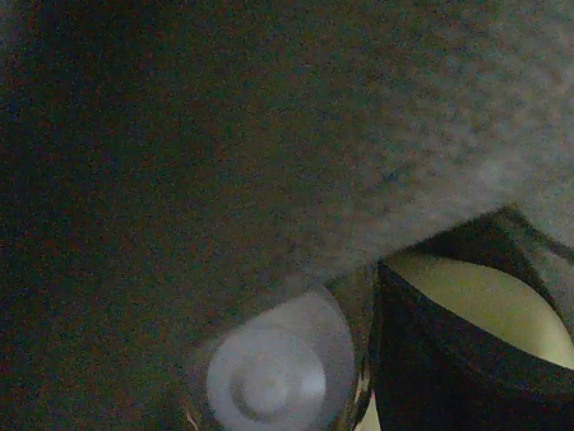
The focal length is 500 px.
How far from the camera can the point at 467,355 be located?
81mm

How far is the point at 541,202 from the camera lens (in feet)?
0.51

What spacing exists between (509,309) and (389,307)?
71 millimetres

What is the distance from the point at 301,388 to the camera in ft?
0.29

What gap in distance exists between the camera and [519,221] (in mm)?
171

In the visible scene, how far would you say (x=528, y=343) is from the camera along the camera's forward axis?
0.15 metres

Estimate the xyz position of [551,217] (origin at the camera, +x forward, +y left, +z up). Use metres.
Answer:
(0.151, -0.080, -0.001)

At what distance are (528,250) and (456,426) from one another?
136mm

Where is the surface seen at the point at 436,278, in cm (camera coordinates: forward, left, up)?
(15.9, -4.8, -2.0)

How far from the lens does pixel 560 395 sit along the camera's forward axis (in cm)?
4.0

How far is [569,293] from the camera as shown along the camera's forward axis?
155 millimetres

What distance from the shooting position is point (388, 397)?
0.09 meters

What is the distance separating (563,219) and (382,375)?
8.7 cm

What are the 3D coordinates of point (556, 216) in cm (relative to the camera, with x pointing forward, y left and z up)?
(14.8, -8.0, 0.0)

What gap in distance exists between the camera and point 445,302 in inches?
5.98
